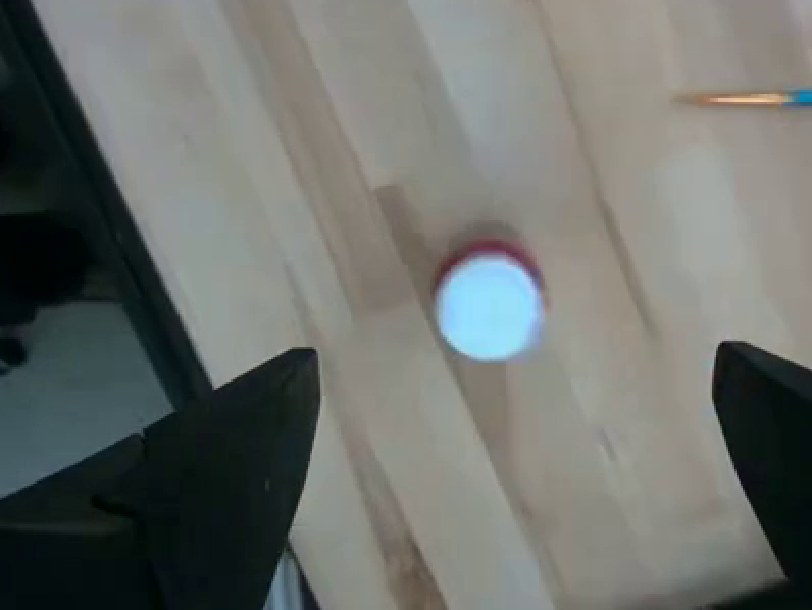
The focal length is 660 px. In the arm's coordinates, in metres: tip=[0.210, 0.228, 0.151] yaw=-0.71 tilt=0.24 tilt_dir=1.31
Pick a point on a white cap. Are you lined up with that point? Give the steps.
White cap: pixel (488, 292)
Going straight down, the gripper lands at: (537, 302)
Gap right in the picture ≈ -0.013 m
Gap up in the picture ≈ 0.003 m
Picture right, in the arm's axes = (cos(yaw), sin(yaw)) = (cos(-0.71), sin(-0.71)) = (0.758, -0.652)
Picture up, in the arm's axes = (-sin(yaw), cos(yaw)) = (0.652, 0.758)
Move = gap right * picture right + gap up * picture up = -0.013 * (0.758, -0.652) + 0.003 * (0.652, 0.758) = (-0.008, 0.011) m
Goal = tip + move = (0.210, 0.228) + (-0.008, 0.011) = (0.202, 0.239) m
Length of the move = sqrt((-0.008)^2 + 0.011^2) = 0.014 m
Lined up (within 0.02 m)? 0.014 < 0.02, so yes
